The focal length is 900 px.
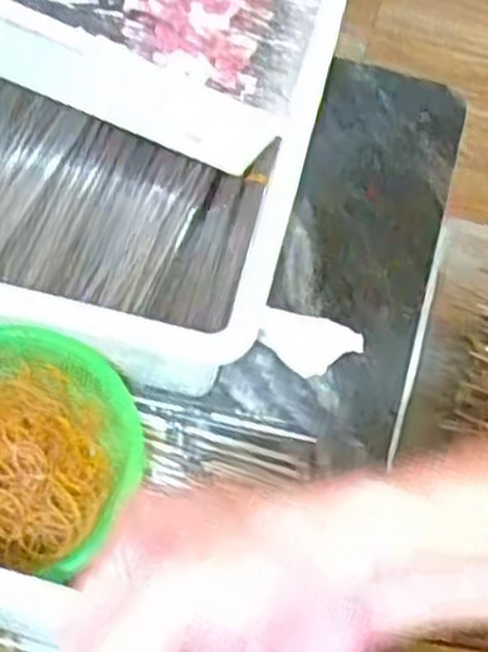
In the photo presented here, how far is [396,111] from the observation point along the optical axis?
0.849 m

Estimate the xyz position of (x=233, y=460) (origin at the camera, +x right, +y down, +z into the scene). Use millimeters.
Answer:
(-8, 101, 676)

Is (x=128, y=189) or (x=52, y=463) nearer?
(x=52, y=463)

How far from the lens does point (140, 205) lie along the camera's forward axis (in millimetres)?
756

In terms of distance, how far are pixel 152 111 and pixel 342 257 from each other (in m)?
0.206

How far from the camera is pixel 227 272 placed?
0.779 metres

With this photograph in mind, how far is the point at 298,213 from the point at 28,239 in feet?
0.763

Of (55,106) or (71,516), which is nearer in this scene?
(71,516)

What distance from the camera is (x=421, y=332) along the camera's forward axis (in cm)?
74.9

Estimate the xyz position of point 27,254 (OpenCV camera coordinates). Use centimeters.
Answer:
(-18.0, -5.8, 75.6)

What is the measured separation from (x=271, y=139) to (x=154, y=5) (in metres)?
0.126

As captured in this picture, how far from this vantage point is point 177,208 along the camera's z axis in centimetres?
75.8

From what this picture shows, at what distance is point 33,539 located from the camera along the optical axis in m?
0.621

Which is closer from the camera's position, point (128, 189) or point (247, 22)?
point (247, 22)

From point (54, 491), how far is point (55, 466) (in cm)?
1.9

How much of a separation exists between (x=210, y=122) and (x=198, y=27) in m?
0.069

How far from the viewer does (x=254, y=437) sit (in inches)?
27.03

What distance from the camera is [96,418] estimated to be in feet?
2.171

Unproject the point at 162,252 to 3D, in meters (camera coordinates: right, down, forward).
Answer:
(-0.069, -0.061, 0.770)

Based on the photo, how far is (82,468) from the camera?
647 millimetres
